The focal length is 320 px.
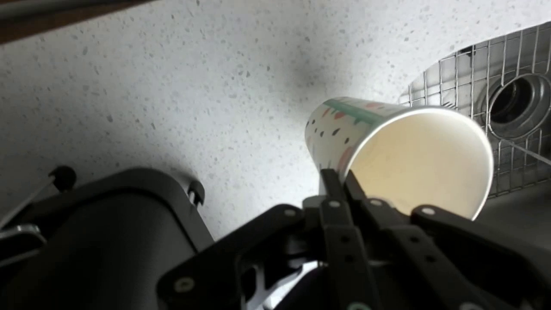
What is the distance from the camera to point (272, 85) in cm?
26.1

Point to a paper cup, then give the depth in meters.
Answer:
(338,129), 0.185 meters

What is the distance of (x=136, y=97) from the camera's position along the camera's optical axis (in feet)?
0.827

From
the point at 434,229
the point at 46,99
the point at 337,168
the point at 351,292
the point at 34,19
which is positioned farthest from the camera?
the point at 46,99

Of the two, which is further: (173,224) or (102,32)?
(102,32)

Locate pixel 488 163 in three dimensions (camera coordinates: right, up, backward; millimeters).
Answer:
(108, -4, -161)

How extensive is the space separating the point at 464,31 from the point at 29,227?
1.141 ft

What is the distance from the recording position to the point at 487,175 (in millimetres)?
164

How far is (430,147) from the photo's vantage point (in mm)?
189

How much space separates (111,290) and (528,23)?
0.359 meters

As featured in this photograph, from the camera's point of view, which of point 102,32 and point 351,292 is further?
point 102,32

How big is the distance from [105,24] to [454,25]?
0.895 feet

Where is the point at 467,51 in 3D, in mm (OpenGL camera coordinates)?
(304, 169, -507)

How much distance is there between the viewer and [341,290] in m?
0.074

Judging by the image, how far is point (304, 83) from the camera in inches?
10.40

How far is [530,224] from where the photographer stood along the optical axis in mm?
579

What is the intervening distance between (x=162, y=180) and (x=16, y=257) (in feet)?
0.320

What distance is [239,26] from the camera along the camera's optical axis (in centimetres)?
24.0
